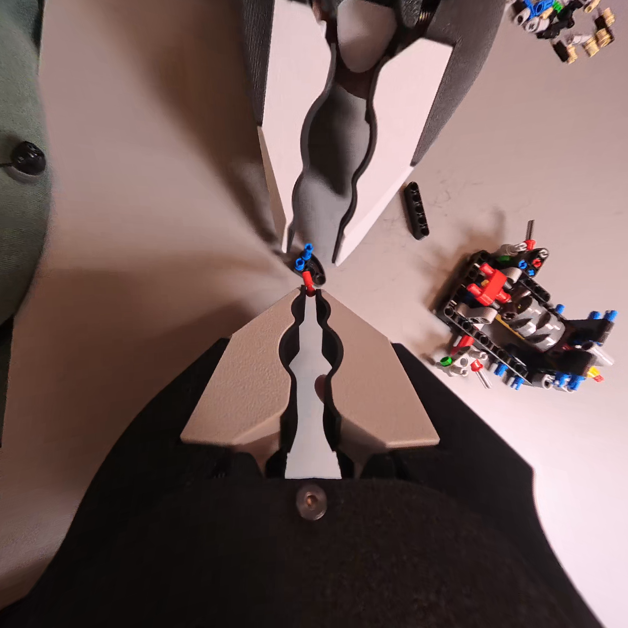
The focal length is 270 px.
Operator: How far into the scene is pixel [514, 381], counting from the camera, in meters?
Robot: About 0.186 meters.
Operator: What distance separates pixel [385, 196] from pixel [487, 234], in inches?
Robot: My estimate is 4.4 inches.
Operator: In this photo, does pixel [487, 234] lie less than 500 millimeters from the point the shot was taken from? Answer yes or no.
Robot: Yes.
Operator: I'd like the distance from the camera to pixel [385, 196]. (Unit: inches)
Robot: Pixel [385, 196] sits about 5.3 inches away.
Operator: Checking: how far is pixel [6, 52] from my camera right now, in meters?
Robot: 0.145 meters.
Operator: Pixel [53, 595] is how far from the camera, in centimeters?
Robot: I'd say 4.2 centimeters.
